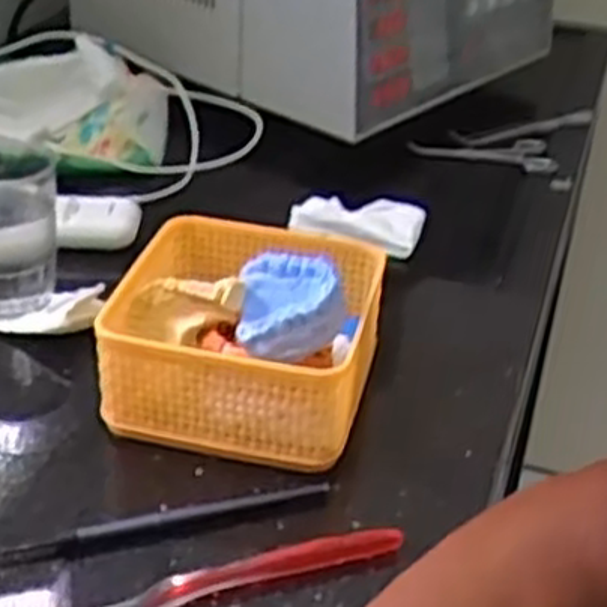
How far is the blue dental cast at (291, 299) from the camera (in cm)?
54.2
